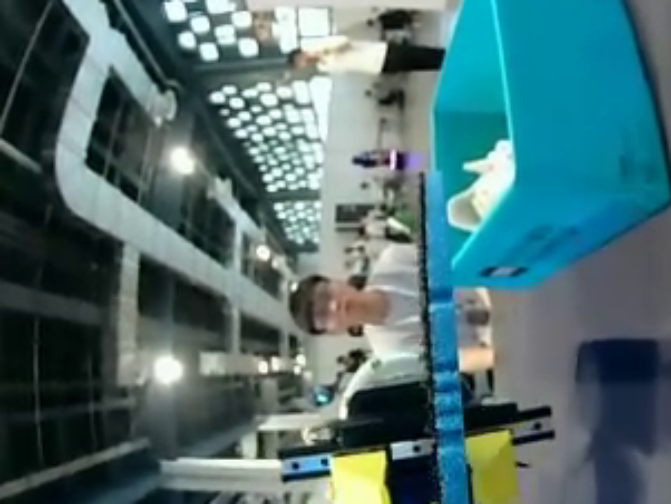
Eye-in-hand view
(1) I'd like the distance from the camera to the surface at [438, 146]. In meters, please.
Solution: 0.701
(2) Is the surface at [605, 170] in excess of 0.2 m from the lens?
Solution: yes
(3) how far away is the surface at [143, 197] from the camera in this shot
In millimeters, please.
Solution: 6581
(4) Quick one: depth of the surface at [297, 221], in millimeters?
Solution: 7985
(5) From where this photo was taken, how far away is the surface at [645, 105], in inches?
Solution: 12.6
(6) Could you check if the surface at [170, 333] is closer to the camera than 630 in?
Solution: yes
